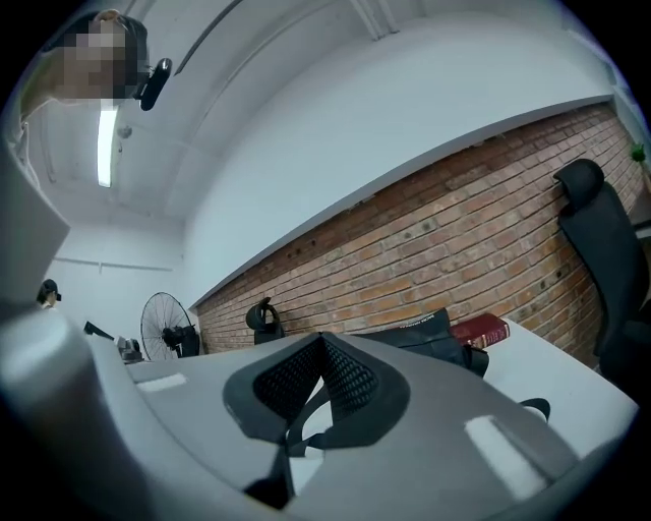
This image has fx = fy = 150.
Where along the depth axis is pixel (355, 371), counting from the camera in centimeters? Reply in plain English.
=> It's roughly 7.0 cm from the lens.
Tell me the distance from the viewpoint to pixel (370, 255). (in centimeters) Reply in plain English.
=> Depth: 65.6 cm.
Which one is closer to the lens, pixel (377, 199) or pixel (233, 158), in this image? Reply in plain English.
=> Pixel (377, 199) is closest.
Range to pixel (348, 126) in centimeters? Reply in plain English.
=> It's roughly 59.9 cm from the lens.
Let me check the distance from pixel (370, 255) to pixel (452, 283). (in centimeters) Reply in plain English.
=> Straight line: 34.7 cm.
